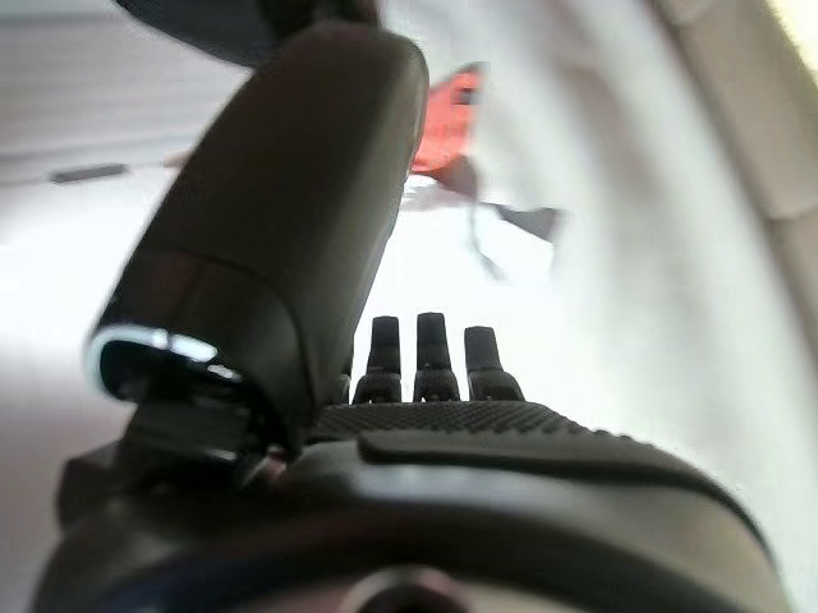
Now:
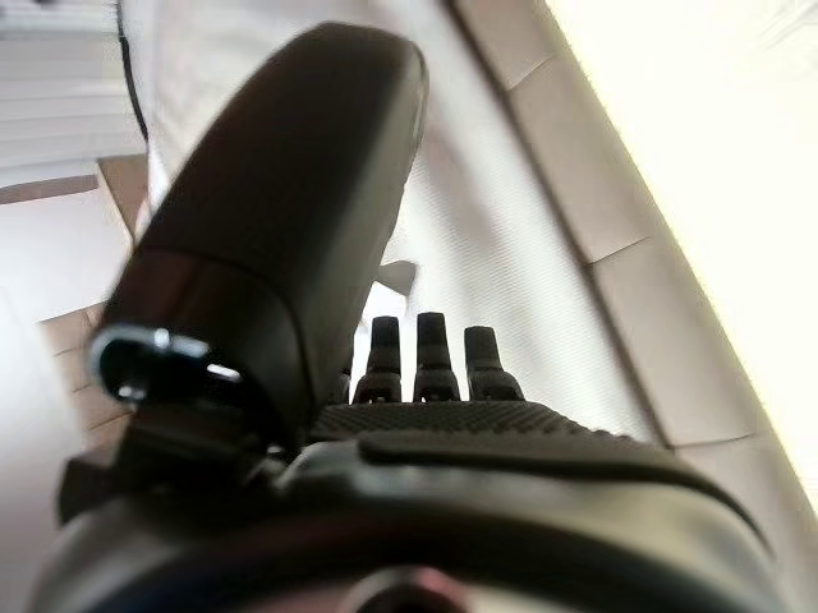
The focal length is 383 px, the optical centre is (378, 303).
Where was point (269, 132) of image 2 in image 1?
on the gripper
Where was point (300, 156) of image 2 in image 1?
on the gripper
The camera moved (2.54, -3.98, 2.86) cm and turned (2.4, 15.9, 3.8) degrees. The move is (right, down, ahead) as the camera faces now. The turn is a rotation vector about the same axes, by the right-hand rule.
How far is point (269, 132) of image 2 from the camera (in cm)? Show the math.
Same point in image 1: it moves with the camera, so can't triangulate
Depth by eye ≈ 6.2 cm
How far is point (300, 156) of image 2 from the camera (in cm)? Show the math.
Same point in image 1: it moves with the camera, so can't triangulate
Depth by eye ≈ 6.1 cm
